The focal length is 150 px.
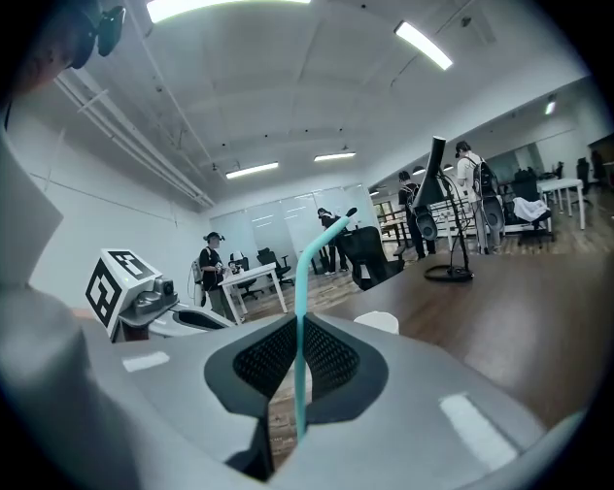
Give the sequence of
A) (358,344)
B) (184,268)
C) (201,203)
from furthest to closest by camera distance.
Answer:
(201,203), (184,268), (358,344)

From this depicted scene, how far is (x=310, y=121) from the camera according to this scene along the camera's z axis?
3005 mm

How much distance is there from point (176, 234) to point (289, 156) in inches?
138.63

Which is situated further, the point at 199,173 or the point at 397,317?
the point at 199,173

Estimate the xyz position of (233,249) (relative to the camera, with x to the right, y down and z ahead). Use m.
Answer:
(-2.080, 0.141, 3.907)

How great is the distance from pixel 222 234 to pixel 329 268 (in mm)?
3129

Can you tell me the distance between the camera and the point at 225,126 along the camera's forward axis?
2.37 m

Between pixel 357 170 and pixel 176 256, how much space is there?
19.177 feet

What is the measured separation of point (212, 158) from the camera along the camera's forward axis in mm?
3018

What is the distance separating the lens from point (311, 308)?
2132 millimetres

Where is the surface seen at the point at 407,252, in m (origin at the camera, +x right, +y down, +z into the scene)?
(2.420, 0.191, 3.149)

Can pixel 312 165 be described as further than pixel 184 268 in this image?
Yes

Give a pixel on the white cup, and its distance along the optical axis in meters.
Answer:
(381,321), 0.279 meters

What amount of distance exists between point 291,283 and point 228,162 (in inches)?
142.13

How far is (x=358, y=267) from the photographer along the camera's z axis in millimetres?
1497

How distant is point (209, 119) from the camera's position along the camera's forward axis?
2015 millimetres

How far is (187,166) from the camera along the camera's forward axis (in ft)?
8.72

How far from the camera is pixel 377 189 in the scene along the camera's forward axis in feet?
16.20
